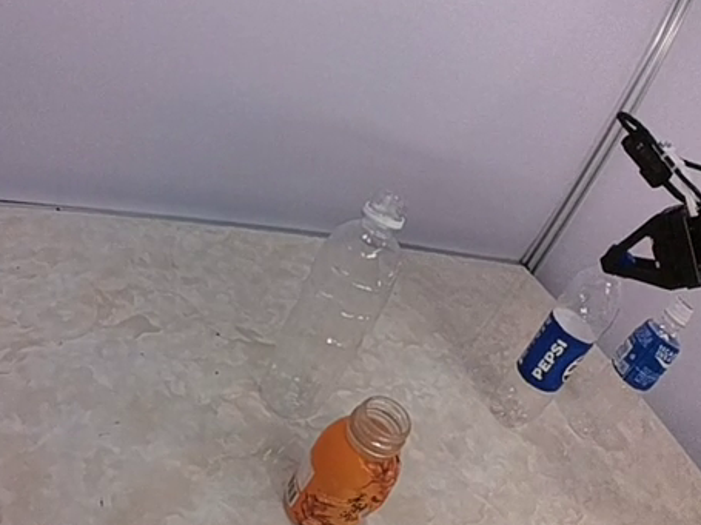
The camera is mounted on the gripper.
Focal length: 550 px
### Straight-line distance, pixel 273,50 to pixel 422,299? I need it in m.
0.383

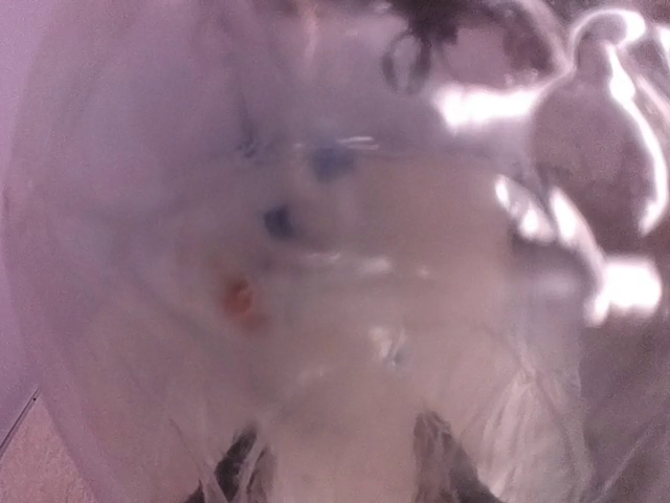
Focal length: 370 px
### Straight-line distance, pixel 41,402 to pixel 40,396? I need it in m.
0.016

